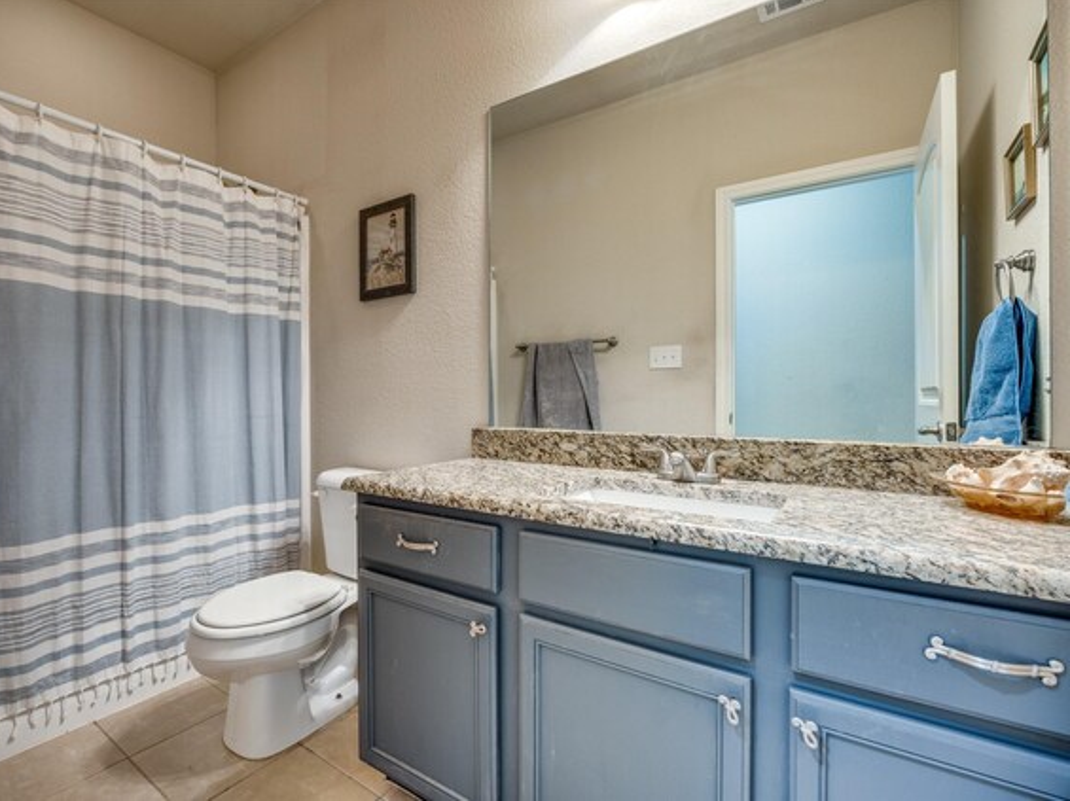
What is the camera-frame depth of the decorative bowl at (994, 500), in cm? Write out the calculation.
Opposite edges: (950, 493), (1065, 504)
Real size across the line of sight ≈ 18.9 cm
Size in pixels = √((1065 - 950)² + (504 - 493)²) = 116 px
Focal length ≈ 540 px
Distance from the camera = focal length × real size / size in pixels = 540 × 18.9 / 116 = 88.0 cm
